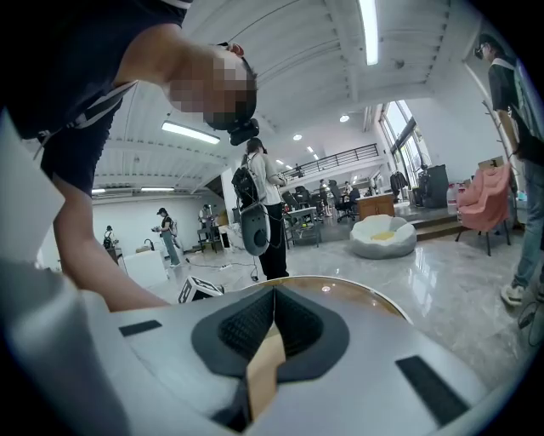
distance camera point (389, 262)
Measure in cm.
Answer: 111.1 centimeters
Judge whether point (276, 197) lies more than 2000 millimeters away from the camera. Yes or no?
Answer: no
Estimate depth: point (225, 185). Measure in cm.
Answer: 425.0 centimeters
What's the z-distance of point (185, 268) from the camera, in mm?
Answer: 2636 millimeters
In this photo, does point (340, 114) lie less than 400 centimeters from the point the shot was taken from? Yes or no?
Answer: yes
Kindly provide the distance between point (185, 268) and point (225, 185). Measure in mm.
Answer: 2909 millimeters
